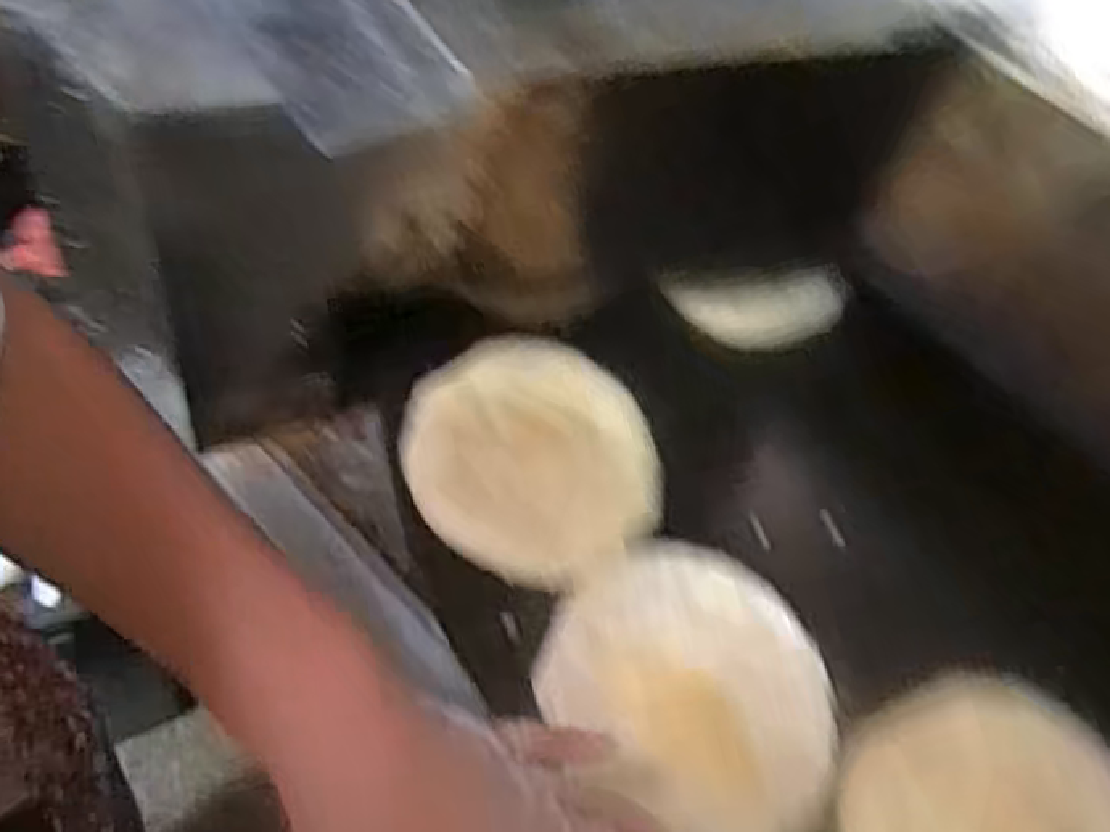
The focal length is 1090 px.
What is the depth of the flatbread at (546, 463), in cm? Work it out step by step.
Edge pixels: (399, 463), (659, 463)
Physical size ≈ 14.8 cm
Apparent size = 659 − 399 = 260 px
Distance from the camera = focal length × physical size ÷ apparent size = 1090 × 14.8 ÷ 260 = 62.0 cm
